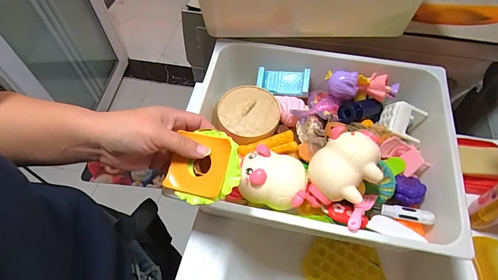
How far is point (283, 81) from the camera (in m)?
0.509
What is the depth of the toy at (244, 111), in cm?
48.7
